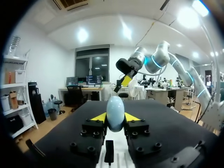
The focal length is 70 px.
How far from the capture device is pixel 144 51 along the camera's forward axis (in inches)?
16.84

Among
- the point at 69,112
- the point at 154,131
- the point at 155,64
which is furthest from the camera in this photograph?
the point at 69,112

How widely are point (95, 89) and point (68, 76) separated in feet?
5.51

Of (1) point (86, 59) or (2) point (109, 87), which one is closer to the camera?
(2) point (109, 87)

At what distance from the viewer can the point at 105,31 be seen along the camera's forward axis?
180.6cm

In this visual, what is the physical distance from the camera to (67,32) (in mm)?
1487

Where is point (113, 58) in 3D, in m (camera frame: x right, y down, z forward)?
(-0.080, -1.059, 2.770)

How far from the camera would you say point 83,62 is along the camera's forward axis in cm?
294.0

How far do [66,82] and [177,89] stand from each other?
3603 millimetres

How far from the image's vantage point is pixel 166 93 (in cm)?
135.3

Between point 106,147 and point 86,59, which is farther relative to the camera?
point 86,59

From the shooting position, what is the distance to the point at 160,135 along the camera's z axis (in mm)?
183

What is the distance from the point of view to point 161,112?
0.36 meters

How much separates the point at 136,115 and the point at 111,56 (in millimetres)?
2753

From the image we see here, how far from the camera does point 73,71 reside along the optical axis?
2.92 metres

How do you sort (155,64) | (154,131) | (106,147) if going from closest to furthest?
(106,147) < (154,131) < (155,64)

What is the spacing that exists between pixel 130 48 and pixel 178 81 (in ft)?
7.16

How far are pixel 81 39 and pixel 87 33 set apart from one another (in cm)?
42.4

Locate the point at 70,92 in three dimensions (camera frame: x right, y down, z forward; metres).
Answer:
(-1.156, 0.174, 1.649)

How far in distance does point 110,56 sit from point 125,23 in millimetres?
1510

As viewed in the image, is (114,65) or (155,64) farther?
(114,65)

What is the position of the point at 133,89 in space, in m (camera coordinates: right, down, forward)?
(0.307, 0.067, 1.236)

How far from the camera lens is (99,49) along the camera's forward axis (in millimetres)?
2864
